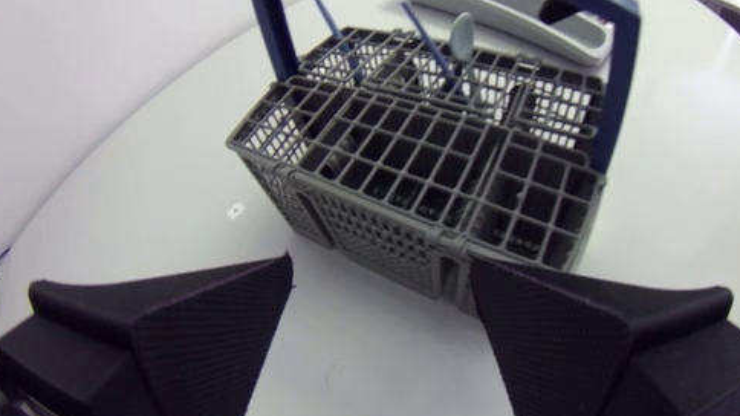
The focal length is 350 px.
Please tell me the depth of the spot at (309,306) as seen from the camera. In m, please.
0.271
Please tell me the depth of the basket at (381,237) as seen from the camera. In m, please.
0.198
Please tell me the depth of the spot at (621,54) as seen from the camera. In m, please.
0.096
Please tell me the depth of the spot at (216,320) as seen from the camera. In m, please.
0.064
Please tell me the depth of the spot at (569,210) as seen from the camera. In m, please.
0.148
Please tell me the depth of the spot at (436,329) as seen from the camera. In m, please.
0.242
